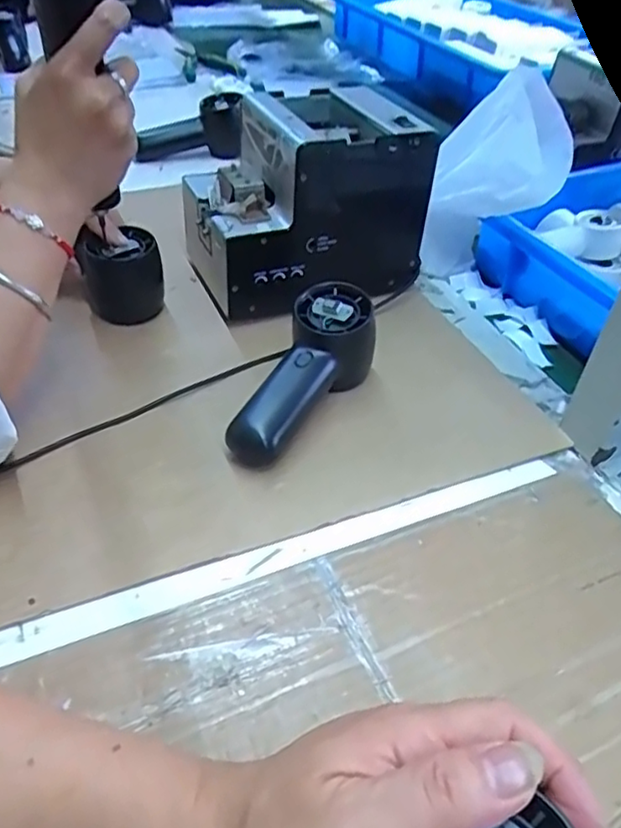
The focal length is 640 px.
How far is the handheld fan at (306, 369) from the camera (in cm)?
45.9
